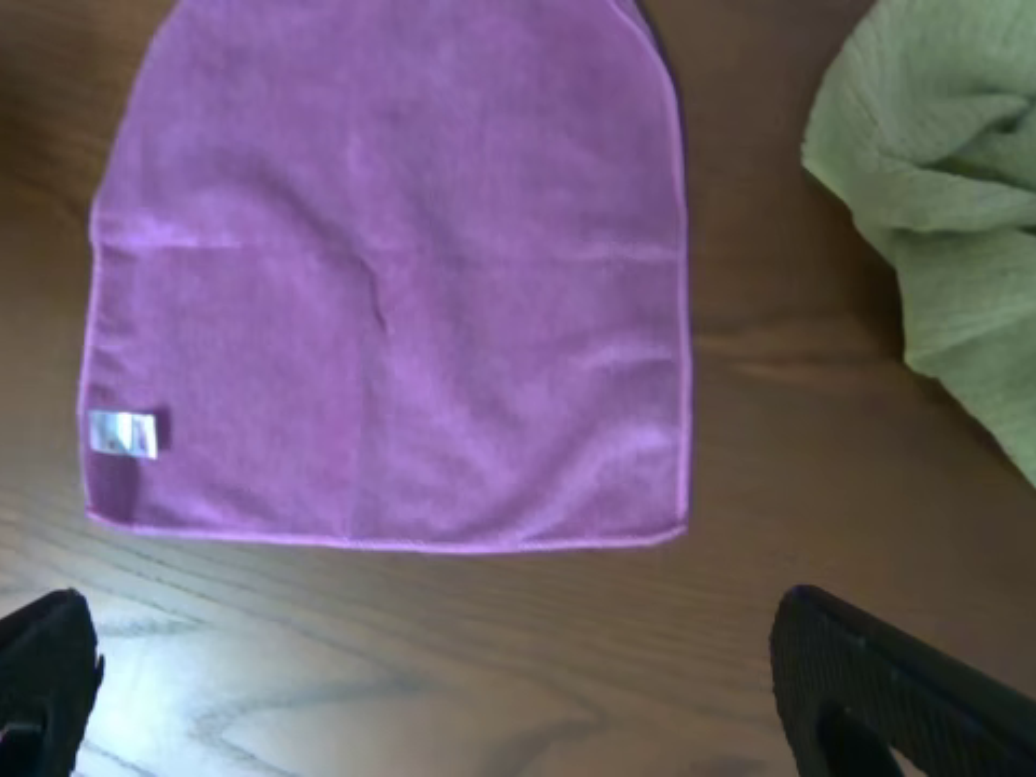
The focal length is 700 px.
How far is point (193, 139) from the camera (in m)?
0.361
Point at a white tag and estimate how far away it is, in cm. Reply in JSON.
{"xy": [126, 434], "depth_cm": 34.6}
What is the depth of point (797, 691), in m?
0.087
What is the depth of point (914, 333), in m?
0.327
